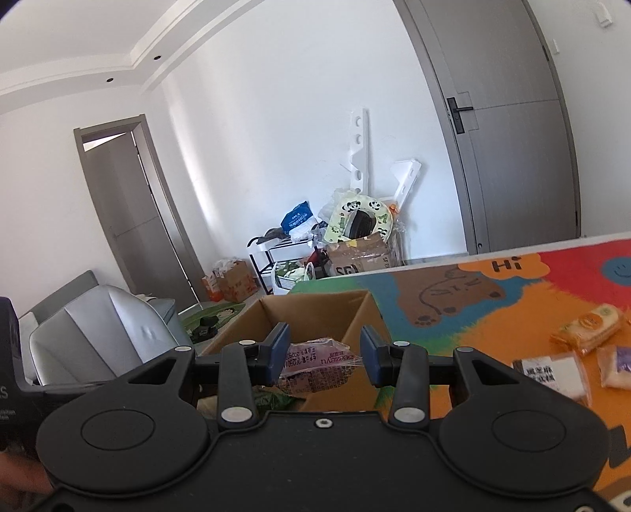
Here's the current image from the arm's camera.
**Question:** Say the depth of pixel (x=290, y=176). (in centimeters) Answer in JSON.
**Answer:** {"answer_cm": 211.0}

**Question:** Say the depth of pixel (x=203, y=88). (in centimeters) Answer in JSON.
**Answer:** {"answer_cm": 204.6}

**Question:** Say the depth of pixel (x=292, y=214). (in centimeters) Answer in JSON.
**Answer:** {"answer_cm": 209.8}

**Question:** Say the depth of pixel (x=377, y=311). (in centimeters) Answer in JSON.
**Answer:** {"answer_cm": 28.7}

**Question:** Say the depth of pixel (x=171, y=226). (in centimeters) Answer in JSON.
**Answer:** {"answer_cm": 256.5}

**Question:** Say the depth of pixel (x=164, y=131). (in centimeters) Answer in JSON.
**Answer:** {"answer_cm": 234.3}

